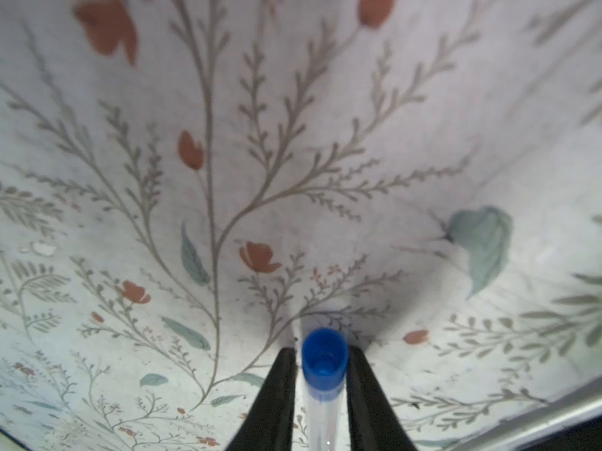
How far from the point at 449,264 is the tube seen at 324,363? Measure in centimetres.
Approx. 5.4 centimeters
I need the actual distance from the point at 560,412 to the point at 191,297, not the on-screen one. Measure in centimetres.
Approx. 14.2 centimeters
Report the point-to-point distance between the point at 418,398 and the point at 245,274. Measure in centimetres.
Approx. 8.8 centimeters
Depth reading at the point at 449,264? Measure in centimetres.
Approx. 6.3 centimeters
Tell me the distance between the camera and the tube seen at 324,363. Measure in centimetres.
Approx. 8.9 centimeters
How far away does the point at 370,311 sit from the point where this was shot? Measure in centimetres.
Approx. 7.9 centimeters
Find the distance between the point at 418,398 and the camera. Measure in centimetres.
Approx. 10.3 centimeters
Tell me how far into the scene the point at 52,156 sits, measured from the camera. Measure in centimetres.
Approx. 7.0 centimeters
